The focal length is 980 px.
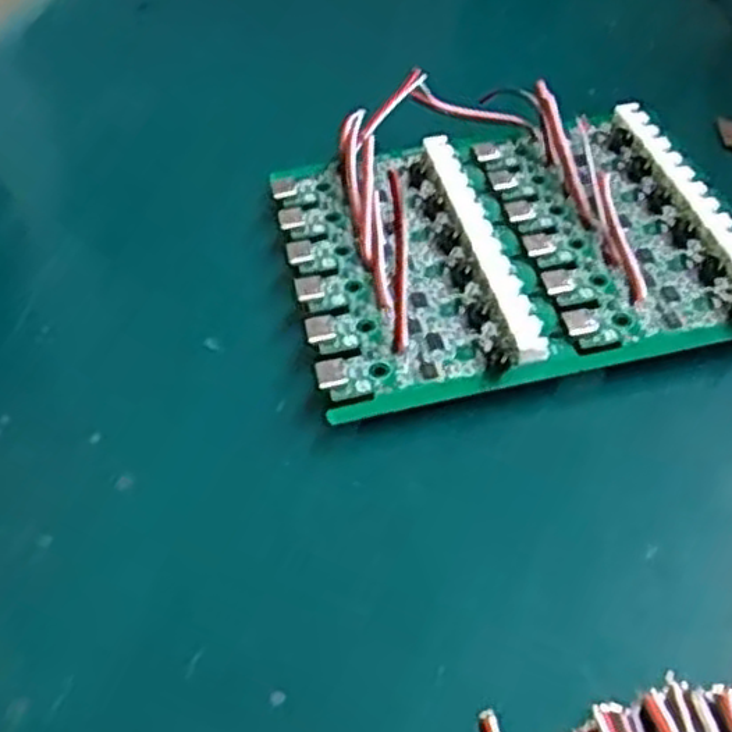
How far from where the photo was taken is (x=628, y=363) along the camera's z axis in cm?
23.9

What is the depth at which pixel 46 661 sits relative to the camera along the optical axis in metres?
0.204

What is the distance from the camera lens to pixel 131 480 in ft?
0.769

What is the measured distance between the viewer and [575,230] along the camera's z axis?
269 mm

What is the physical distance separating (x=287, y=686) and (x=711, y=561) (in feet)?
0.306

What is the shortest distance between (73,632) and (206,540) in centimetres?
3.3

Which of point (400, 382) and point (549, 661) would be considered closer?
point (549, 661)

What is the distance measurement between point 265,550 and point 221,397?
0.047 metres

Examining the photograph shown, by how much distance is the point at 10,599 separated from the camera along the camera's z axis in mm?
214

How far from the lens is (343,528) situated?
220 millimetres

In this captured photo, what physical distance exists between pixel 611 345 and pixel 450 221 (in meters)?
0.061

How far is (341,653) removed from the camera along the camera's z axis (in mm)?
200

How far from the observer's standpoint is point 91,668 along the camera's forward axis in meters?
0.202

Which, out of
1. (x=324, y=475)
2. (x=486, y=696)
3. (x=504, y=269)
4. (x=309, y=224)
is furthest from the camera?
(x=309, y=224)

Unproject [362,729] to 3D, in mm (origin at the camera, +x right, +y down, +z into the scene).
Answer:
(-1, 69, 189)

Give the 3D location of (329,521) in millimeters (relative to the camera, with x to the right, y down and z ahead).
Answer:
(-8, 35, 221)

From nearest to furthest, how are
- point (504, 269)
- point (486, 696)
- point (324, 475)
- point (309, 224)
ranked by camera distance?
point (486, 696), point (324, 475), point (504, 269), point (309, 224)

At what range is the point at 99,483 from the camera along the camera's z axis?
0.770ft

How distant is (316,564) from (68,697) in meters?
0.055

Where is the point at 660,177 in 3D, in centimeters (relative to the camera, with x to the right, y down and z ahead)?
(8.5, -5.4, 27.8)

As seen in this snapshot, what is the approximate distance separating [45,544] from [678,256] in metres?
0.173

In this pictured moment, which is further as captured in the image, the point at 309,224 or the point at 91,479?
the point at 309,224

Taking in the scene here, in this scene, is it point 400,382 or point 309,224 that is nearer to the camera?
point 400,382
